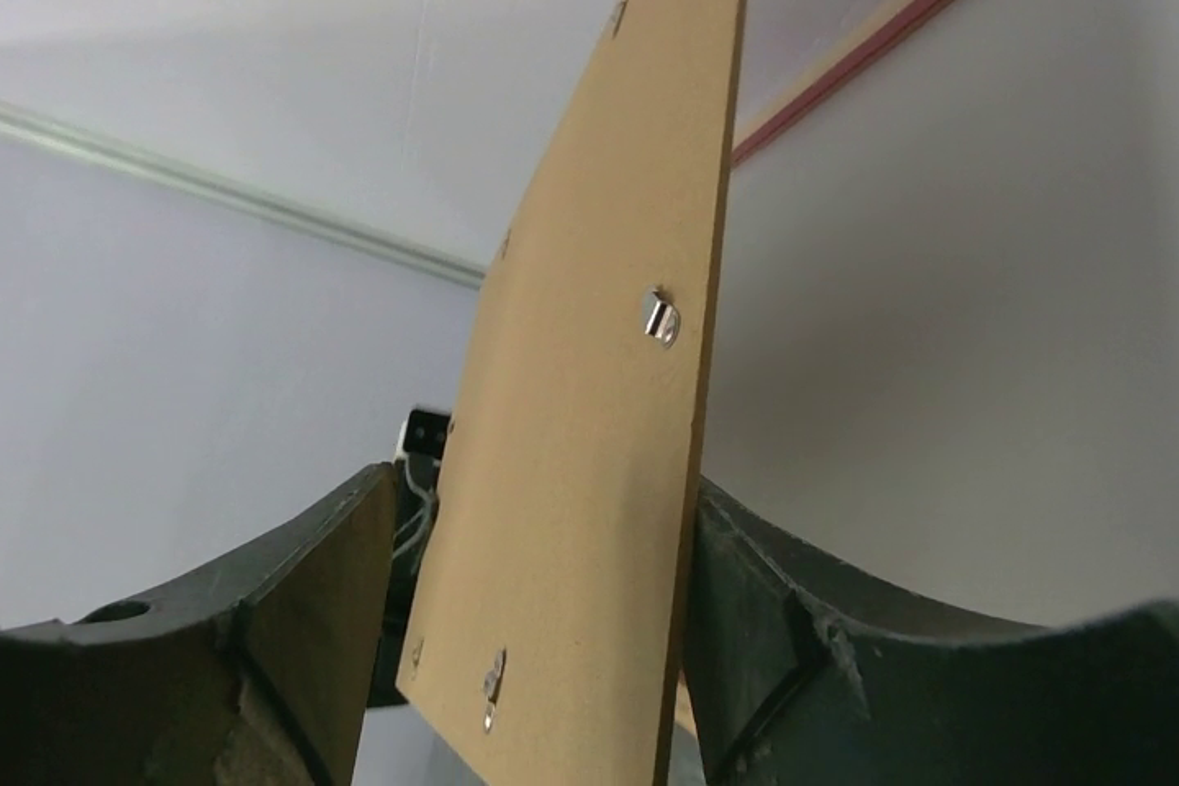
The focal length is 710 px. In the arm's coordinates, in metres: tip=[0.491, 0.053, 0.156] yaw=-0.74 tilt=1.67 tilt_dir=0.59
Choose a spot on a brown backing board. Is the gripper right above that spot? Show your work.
Brown backing board: pixel (554, 572)
Where the gripper would land: (589, 494)
Gap right in the image ≈ -0.021 m
Gap up in the image ≈ -0.005 m
Image right, in the arm's axes = (cos(yaw), sin(yaw)) = (cos(-0.74), sin(-0.74)) = (0.738, -0.674)
Image up, in the arm's axes = (-sin(yaw), cos(yaw)) = (0.674, 0.738)
Move = gap right × image right + gap up × image up = -0.021 × (0.738, -0.674) + (-0.005) × (0.674, 0.738) = (-0.019, 0.010) m
Goal = tip + move = (0.491, 0.053) + (-0.019, 0.010) = (0.472, 0.063) m
Length of the move = √((-0.019)² + 0.010²) = 0.021 m
Lined up (within 0.02 m)? 0.021 ≥ 0.02, so no
